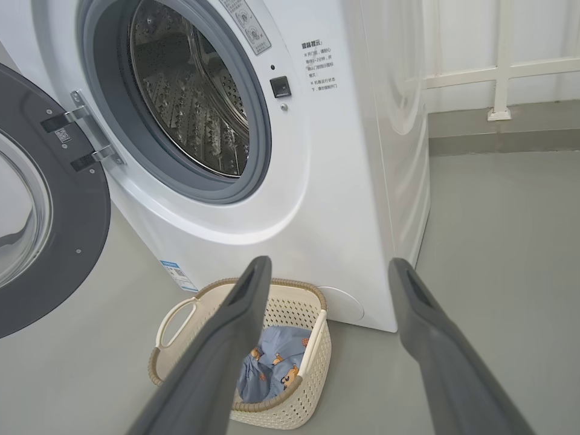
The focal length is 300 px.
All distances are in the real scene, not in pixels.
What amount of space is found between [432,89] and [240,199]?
34.64 inches

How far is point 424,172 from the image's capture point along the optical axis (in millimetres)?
635

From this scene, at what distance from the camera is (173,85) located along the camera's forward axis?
61.9 centimetres

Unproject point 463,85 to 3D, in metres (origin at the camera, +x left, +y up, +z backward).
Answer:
(-0.584, 0.447, -0.949)

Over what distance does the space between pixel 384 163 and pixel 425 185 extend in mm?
349

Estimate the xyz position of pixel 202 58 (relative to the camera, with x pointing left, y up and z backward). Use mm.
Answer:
(184, 337, -651)

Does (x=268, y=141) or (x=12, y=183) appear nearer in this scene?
(x=268, y=141)

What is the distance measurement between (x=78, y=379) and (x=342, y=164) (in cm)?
76.4

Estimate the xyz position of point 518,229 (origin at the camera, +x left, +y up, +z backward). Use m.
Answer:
(-0.515, -0.029, -0.622)

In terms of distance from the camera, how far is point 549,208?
640 millimetres

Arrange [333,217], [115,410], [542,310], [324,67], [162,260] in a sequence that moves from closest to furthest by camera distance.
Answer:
[324,67], [333,217], [542,310], [115,410], [162,260]

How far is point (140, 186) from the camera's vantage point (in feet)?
1.98

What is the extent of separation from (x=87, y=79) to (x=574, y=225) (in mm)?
963

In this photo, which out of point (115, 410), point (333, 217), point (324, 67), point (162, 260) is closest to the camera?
point (324, 67)

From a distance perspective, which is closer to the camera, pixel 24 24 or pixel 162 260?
pixel 24 24

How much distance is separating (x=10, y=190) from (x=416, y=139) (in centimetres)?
66.7

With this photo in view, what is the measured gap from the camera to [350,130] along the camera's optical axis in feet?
1.02

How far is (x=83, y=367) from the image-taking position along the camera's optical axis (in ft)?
2.37

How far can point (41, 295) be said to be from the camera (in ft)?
1.79

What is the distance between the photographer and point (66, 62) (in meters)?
0.47

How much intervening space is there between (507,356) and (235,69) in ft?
1.86

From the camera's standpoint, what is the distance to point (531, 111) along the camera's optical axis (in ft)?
2.90

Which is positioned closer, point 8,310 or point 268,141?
point 268,141
